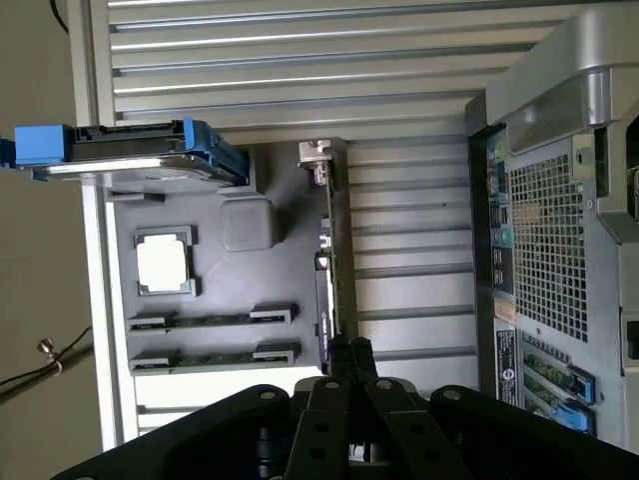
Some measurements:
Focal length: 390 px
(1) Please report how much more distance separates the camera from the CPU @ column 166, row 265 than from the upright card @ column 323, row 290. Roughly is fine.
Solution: 6 cm
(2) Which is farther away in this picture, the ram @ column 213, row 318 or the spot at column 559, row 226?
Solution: the ram @ column 213, row 318
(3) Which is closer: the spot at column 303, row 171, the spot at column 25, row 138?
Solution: the spot at column 25, row 138
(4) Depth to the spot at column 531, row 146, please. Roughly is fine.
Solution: 27 cm
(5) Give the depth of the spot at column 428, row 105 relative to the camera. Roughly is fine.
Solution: 36 cm
